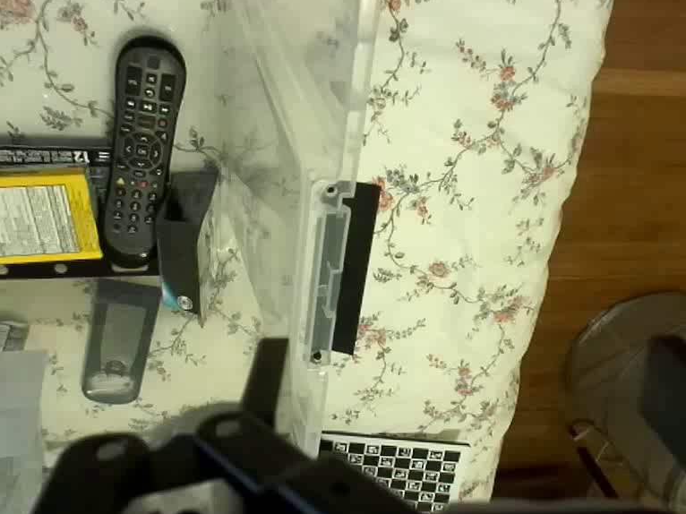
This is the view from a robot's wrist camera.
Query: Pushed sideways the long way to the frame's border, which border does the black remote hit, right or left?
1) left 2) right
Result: 2) right
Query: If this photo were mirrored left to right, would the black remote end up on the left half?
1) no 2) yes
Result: 1) no
